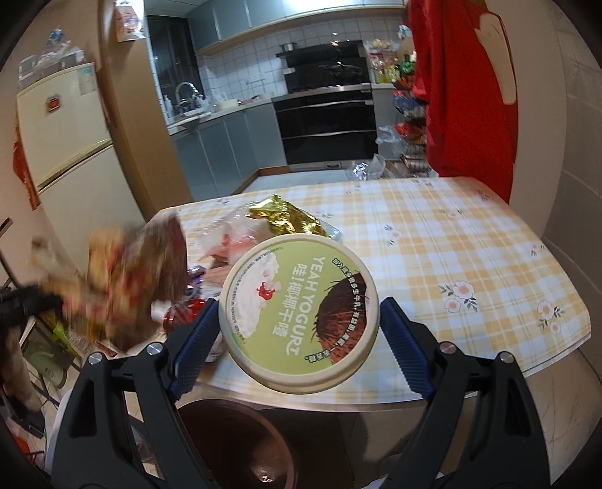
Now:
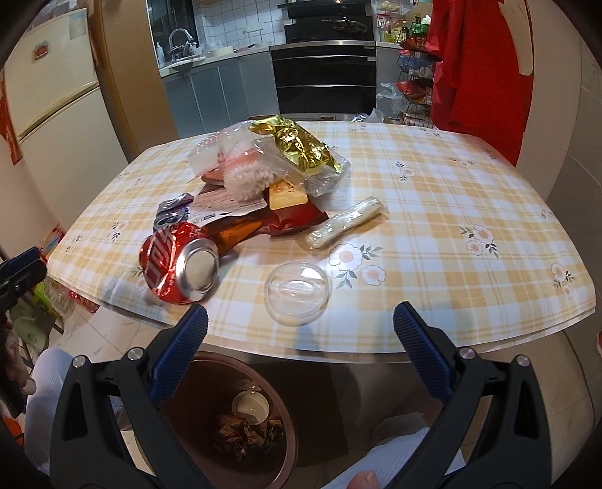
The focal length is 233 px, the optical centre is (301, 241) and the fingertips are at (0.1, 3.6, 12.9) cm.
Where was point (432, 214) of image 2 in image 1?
[414, 278]
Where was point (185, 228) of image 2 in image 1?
[199, 304]
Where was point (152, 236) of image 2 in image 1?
[172, 308]
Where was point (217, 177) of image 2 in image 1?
[223, 255]
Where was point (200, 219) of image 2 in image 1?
[211, 295]
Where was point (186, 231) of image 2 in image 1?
[200, 305]
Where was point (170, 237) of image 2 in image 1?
[187, 310]
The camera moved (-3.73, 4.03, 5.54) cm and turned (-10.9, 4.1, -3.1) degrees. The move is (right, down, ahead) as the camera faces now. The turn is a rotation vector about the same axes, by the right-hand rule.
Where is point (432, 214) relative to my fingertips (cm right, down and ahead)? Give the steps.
Match in image 1: (414, 278)
Lens distortion: too large to triangulate
Depth ≈ 29.5 cm
Right of the camera ≈ 18.9 cm
Down from the camera ≈ -3.8 cm
From the fingertips = (right, down, depth) − fingertips = (18.9, -3.8, 29.5) − (0.1, 3.6, 12.9) = (18.8, -7.4, 16.6) cm
Is that point where the fingertips would close? no
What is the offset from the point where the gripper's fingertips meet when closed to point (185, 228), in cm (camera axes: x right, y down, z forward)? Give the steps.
Match in image 1: (199, 304)
Lens distortion: too large to triangulate
Depth ≈ 25.4 cm
Right of the camera ≈ -14.0 cm
Down from the camera ≈ -1.5 cm
From the fingertips = (right, down, depth) − fingertips = (-14.0, -1.5, 25.4) − (0.1, 3.6, 12.9) = (-14.1, -5.1, 12.5) cm
Is that point where the fingertips would close? no
